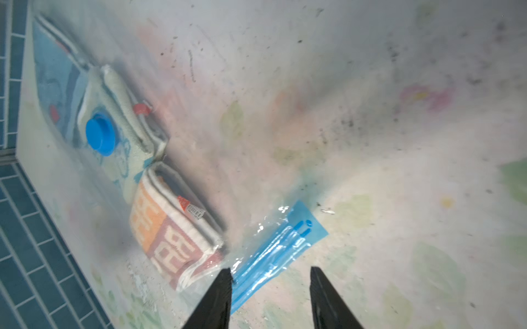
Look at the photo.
(1) Left/right offset of the towel at (176,232) with respect to the end effector? Give it in inches.
Solution: left: 4.5 inches
(2) Say the depth of the towel at (176,232). Give it in inches.
Solution: 9.1 inches
